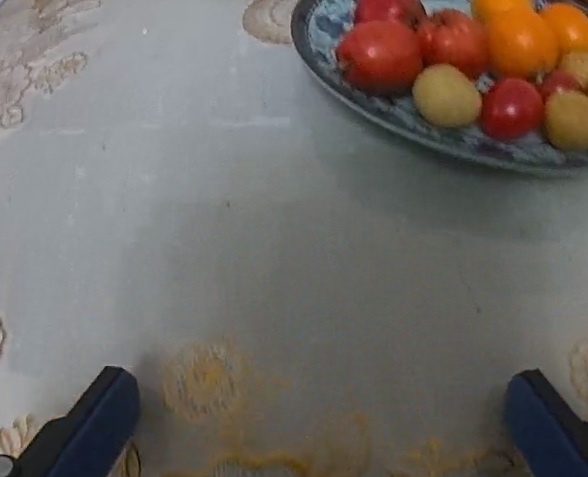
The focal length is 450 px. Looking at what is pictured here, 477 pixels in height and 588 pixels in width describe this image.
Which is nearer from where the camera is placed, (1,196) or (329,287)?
(329,287)

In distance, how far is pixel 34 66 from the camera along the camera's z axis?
0.724ft

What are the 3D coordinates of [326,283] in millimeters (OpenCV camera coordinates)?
(9, 13, 132)

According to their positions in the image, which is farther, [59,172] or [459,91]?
[59,172]

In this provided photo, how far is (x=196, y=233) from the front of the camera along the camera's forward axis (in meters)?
0.145

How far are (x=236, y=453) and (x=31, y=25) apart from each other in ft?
1.035

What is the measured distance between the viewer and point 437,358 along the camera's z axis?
0.117m

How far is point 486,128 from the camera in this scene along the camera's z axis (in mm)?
148

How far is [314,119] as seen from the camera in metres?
0.173

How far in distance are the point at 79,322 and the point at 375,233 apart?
99mm

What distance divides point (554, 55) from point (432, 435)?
0.512 ft

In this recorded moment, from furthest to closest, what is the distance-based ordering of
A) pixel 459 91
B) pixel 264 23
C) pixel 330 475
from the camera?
pixel 264 23, pixel 459 91, pixel 330 475

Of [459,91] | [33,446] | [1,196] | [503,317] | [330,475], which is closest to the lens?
[33,446]

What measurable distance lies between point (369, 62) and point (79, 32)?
0.199 m

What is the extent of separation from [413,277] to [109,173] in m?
0.120

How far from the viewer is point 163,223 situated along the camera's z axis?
0.148 m

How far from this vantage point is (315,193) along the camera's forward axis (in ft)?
0.497

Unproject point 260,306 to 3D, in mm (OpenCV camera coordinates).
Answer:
(-10, 20, 129)

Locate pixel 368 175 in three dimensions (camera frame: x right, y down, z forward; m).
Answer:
(0.026, -0.022, 0.155)

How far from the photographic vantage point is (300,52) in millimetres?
166

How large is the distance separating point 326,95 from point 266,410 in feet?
0.421

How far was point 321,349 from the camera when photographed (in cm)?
12.1

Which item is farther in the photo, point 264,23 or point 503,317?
point 264,23
